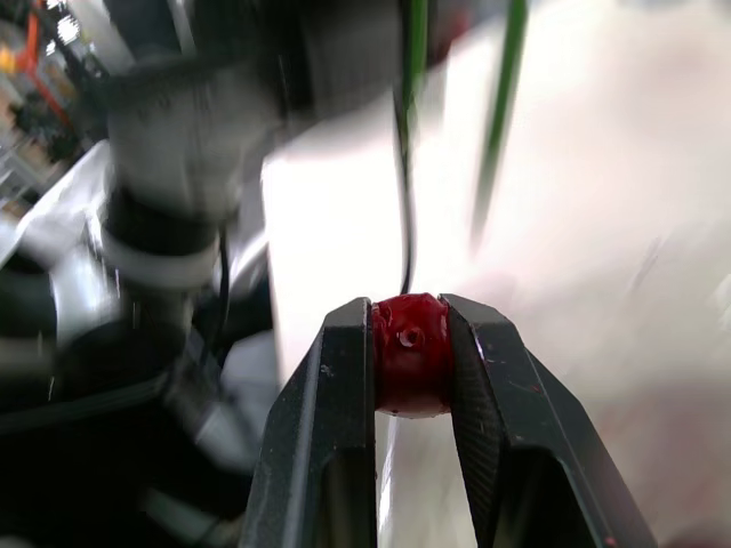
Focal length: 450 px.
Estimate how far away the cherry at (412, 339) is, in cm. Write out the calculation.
Actual size ~ 2.4 cm
Edges: (410, 294), (416, 415)
Size in pixels = sqrt((416 - 410)**2 + (415 - 294)**2) = 121 px
Depth = focal length * actual size / size in pixels = 450 * 2.4 / 121 = 8.9 cm
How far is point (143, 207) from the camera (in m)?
0.214
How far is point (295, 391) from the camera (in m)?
0.067
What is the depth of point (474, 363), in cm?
7.1
